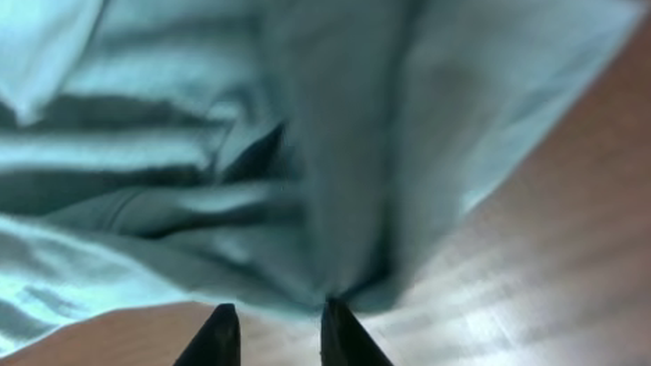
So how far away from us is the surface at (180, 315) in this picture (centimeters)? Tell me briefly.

15.9 centimetres.

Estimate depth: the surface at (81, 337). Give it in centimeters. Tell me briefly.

Somewhere near 17.0 centimetres.

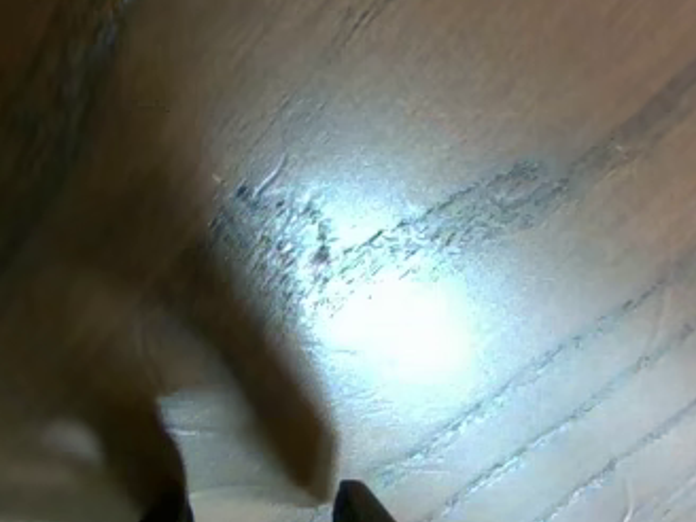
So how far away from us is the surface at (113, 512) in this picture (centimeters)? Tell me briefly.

8.7 centimetres.

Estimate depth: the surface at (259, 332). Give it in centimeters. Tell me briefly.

Somewhere near 8.2 centimetres.

